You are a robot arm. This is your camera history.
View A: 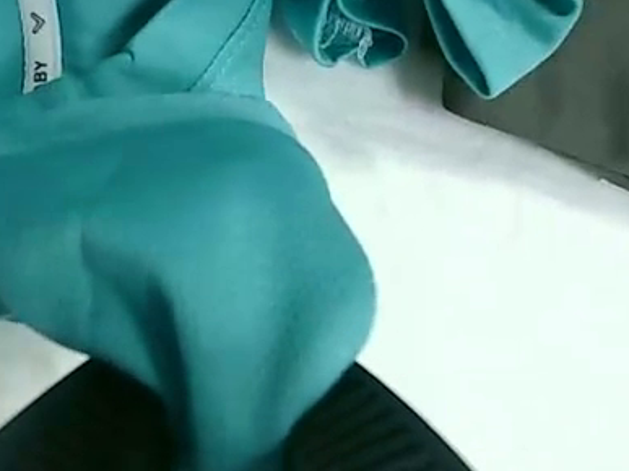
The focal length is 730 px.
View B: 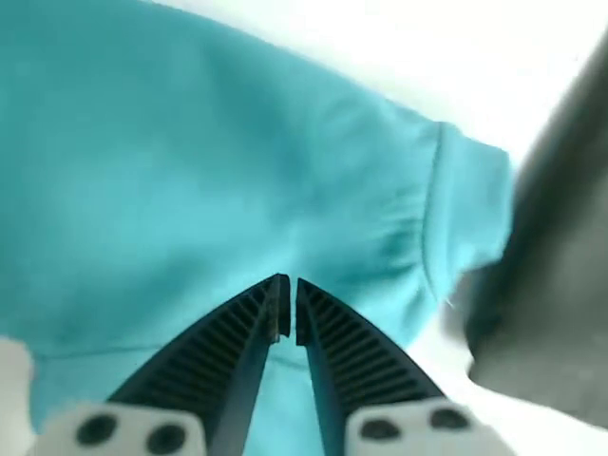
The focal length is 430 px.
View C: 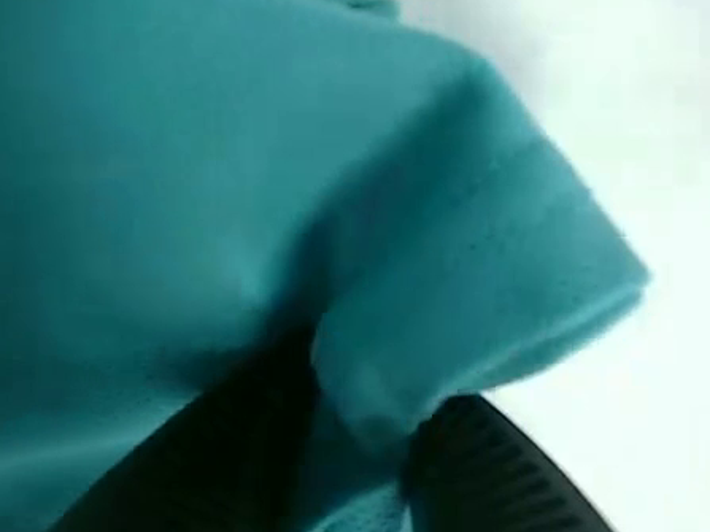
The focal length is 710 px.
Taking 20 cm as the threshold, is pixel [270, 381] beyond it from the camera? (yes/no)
no
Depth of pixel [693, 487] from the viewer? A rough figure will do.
12 cm
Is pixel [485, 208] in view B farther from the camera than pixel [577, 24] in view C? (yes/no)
yes
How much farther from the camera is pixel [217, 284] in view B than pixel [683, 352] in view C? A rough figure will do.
6 cm
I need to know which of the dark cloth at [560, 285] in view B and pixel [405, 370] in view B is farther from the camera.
the dark cloth at [560, 285] in view B
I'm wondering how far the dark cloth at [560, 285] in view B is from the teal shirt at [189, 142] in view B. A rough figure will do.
15 cm
